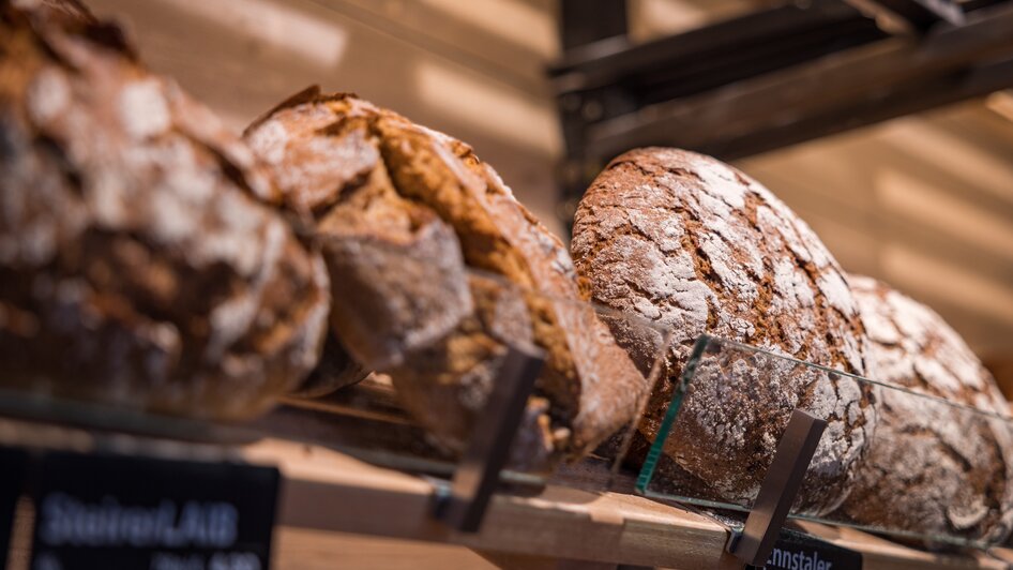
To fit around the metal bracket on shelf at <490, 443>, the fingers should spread 21 mm.
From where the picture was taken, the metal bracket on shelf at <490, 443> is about 814 mm away.
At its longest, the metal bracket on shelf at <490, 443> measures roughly 101 mm.
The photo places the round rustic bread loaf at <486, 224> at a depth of 860 mm.
